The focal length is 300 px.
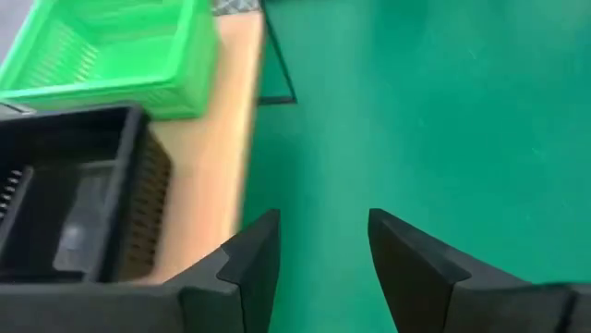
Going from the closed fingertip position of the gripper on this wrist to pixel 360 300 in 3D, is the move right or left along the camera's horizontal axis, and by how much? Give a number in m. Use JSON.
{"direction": "right", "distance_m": 0.054}

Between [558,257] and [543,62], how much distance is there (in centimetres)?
23.3

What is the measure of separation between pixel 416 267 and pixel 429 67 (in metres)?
0.386

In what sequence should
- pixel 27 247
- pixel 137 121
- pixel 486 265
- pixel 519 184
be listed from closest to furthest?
pixel 486 265, pixel 137 121, pixel 27 247, pixel 519 184

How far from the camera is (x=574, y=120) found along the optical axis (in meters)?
0.327

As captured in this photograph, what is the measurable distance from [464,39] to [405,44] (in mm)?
74

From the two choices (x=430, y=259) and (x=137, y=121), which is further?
(x=137, y=121)

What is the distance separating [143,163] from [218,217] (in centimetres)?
6.2

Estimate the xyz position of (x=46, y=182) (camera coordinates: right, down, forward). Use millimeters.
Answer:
(-202, 11, 237)

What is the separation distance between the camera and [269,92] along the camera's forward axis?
42.7 cm

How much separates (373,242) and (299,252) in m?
0.250

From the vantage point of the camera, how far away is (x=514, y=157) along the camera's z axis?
0.326 meters

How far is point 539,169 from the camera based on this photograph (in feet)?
1.038

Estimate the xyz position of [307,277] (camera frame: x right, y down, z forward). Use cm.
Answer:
(1.0, 11.8, 32.4)

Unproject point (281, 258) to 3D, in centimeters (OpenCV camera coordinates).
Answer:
(-1.9, 10.1, 33.8)

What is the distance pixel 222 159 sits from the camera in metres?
0.228

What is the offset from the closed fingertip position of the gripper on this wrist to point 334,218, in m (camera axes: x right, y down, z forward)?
(0.032, 0.037, 0.233)

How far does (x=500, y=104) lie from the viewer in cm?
35.2

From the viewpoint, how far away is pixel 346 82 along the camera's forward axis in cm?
40.8

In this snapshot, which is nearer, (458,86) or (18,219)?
(18,219)

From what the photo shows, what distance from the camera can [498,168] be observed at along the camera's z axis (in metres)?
0.326

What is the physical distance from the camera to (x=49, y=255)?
21.6cm

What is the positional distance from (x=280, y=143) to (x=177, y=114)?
0.172m

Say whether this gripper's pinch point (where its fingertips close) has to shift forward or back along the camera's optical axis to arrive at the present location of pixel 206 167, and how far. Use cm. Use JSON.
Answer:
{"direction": "forward", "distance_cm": 11.9}

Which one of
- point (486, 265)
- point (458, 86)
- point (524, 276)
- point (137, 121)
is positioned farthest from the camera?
point (458, 86)

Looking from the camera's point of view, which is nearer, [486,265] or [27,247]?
[486,265]

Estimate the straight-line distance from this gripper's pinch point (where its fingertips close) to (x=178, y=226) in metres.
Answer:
0.144
